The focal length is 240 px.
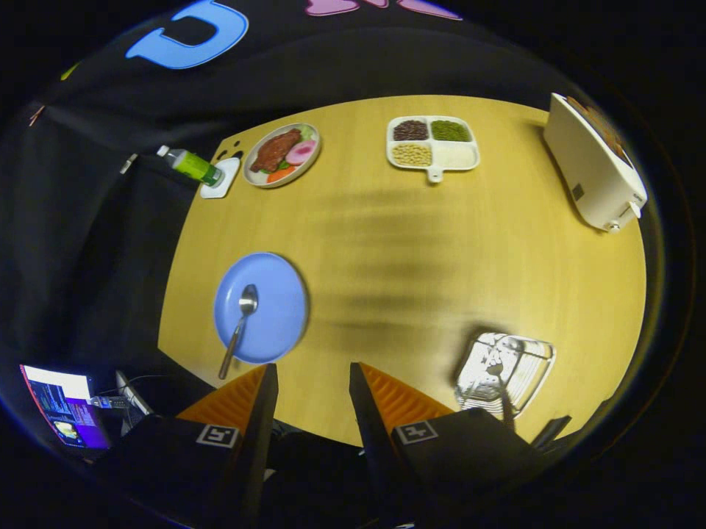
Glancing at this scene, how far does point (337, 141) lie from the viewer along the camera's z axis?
45.6 centimetres

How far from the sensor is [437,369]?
0.903 ft

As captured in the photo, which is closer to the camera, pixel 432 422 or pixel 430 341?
pixel 432 422

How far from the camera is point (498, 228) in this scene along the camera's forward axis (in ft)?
0.957

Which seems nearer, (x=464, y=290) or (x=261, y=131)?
(x=464, y=290)

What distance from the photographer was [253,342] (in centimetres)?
36.8

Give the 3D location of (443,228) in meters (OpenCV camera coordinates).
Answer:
(0.130, -0.058, 0.325)

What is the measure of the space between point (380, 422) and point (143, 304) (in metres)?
1.095

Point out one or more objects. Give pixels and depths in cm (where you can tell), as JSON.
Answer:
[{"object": "wire cutlery holder", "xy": [509, 372]}, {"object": "green bottle", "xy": [191, 165], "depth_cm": 45.4}, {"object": "white divided tray", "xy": [458, 156], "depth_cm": 33.2}, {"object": "lit screen", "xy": [61, 406]}, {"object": "round wooden counter", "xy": [426, 242], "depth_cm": 33.0}, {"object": "white coaster", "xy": [220, 190], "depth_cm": 53.4}]

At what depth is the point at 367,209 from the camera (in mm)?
381

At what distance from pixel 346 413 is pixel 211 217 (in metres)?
0.580

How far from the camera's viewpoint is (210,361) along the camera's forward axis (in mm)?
403

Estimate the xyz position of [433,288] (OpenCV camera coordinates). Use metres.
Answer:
(0.109, 0.035, 0.310)

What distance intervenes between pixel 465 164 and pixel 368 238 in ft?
0.704

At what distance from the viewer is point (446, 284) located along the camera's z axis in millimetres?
304

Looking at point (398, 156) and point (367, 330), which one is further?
point (398, 156)

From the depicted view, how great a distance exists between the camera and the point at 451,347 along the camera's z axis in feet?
0.910

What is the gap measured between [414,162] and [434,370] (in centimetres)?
35.8
